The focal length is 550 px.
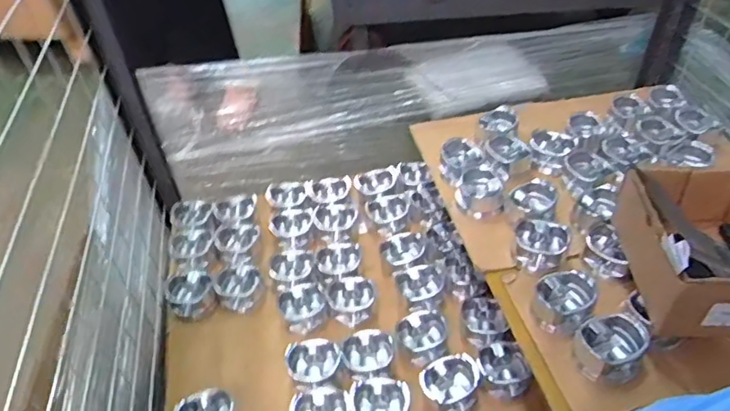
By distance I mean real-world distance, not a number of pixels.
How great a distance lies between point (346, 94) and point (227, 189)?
31.5 centimetres

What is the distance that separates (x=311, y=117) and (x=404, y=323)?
0.428 meters

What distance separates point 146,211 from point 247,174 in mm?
235

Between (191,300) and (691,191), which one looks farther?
(191,300)

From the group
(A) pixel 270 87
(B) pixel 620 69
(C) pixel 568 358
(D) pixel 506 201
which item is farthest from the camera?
(B) pixel 620 69

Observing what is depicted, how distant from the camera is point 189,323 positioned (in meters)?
0.855

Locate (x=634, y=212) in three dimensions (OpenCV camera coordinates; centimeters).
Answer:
(33.2, 0.9, 68.1)

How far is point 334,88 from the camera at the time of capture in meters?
0.976

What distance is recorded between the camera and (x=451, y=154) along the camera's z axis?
3.056 feet

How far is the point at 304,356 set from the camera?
783 mm

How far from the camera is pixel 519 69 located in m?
1.221

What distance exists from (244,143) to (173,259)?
9.94 inches

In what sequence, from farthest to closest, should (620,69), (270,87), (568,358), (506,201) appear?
(620,69) → (270,87) → (506,201) → (568,358)

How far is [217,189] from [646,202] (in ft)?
2.542

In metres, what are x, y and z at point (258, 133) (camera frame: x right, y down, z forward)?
(-0.199, -0.133, 1.029)

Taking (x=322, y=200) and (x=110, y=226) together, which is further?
(x=322, y=200)

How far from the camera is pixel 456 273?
886 mm

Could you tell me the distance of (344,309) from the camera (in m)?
0.835

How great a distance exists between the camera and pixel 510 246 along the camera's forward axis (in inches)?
31.04

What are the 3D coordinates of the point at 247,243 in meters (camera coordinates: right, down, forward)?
(-0.200, 0.065, 0.940)

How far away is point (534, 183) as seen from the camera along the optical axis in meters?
0.827

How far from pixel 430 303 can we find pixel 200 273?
36.9 cm

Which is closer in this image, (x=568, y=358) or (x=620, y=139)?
(x=568, y=358)
